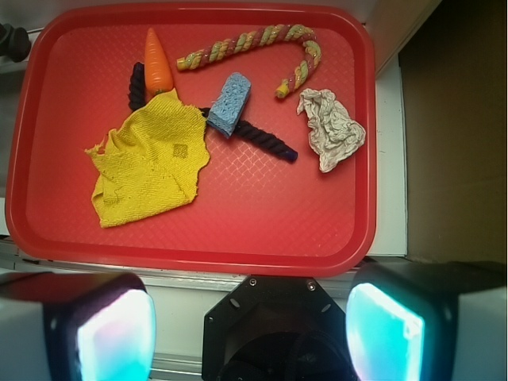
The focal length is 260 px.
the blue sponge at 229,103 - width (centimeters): 2.7
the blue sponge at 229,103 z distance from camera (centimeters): 26.0
